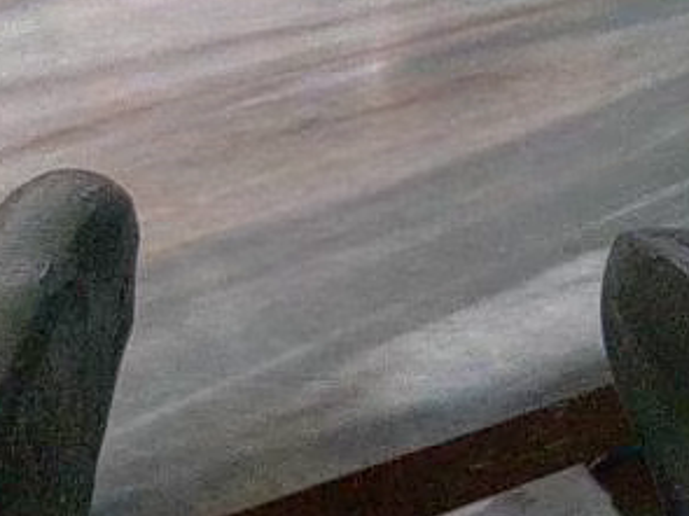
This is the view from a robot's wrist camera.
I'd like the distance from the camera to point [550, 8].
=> Approximately 41.8 cm.
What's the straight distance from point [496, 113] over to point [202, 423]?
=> Best guess: 17.1 cm.
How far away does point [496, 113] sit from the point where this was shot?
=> Approximately 32.6 cm.
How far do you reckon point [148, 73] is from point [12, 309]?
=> About 28.6 cm, straight-line.
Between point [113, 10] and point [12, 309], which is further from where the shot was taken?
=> It would be point [113, 10].
